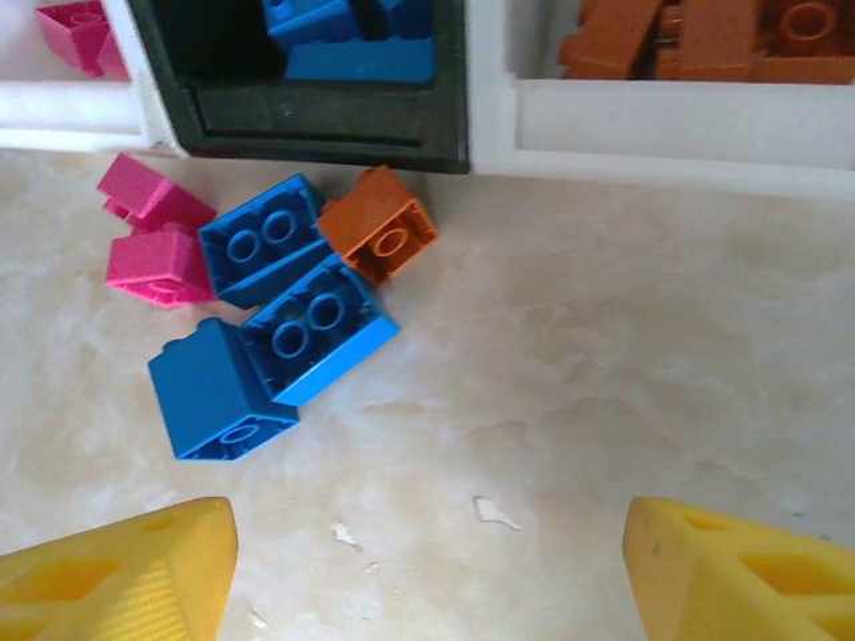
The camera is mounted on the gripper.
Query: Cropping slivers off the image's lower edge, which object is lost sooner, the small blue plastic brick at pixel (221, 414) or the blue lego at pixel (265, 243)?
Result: the small blue plastic brick
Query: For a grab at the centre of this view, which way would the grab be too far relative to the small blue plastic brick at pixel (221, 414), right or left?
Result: right
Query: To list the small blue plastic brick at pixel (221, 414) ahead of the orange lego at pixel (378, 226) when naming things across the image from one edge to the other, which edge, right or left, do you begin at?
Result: left
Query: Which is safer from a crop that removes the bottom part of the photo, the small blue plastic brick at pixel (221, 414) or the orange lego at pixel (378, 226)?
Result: the orange lego
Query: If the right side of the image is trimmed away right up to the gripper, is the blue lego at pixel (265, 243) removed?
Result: no
